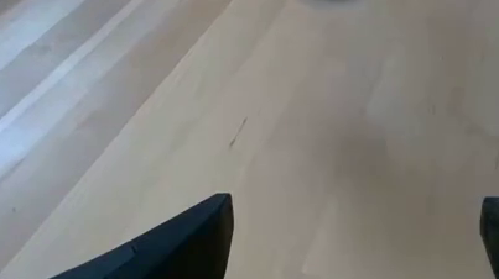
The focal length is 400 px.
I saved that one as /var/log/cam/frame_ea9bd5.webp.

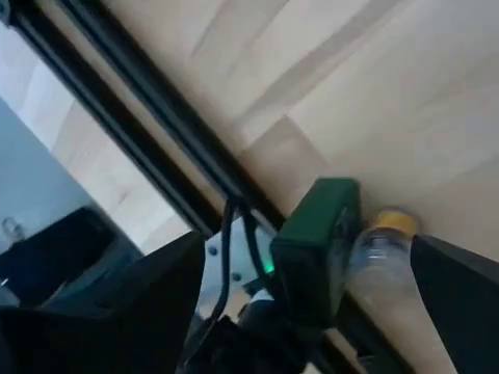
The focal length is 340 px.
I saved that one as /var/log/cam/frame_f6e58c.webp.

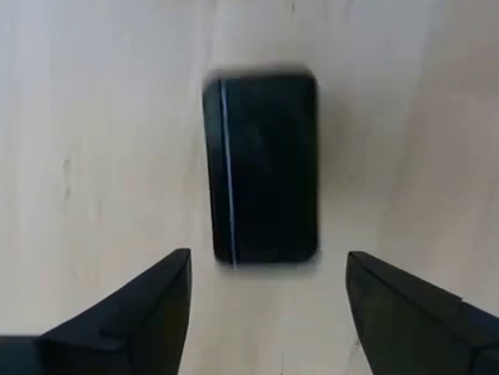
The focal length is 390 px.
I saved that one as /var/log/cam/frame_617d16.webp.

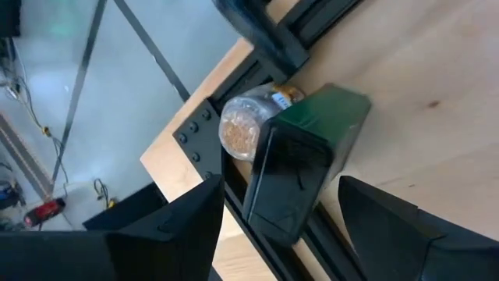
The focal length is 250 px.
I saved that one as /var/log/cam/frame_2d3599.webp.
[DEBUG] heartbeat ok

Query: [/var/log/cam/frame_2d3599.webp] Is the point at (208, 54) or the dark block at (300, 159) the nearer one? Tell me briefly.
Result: It's the dark block at (300, 159).
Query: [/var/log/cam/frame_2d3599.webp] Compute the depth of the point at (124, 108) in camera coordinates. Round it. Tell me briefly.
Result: 188cm or so.
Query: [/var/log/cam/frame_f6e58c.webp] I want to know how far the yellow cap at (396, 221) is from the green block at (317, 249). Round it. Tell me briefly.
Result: My estimate is 7cm.
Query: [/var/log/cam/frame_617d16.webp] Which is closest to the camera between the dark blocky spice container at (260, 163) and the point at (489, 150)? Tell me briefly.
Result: That's the dark blocky spice container at (260, 163).
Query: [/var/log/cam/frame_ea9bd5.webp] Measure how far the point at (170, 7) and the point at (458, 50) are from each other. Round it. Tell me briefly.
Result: My estimate is 23cm.
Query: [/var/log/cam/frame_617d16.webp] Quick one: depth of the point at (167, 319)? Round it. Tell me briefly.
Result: Estimated at 8cm.
